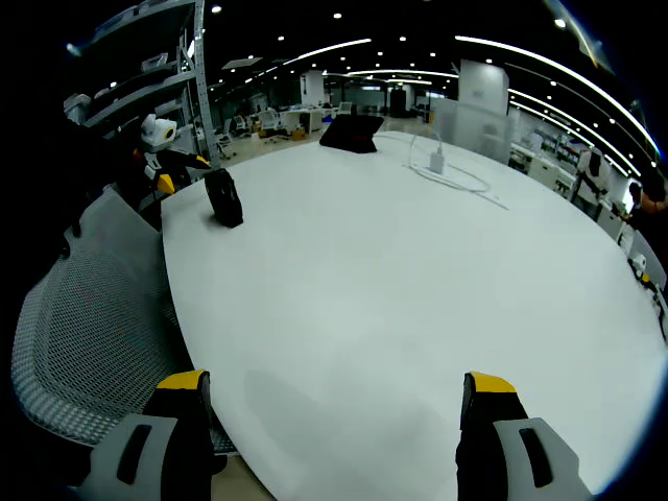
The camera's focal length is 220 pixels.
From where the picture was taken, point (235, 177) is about 48.6 cm away.
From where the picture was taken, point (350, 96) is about 450.2 cm away.
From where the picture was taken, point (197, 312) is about 20.0 cm away.
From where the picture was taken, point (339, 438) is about 12.0 cm away.
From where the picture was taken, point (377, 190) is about 38.7 cm away.
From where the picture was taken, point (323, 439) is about 12.0 cm away.
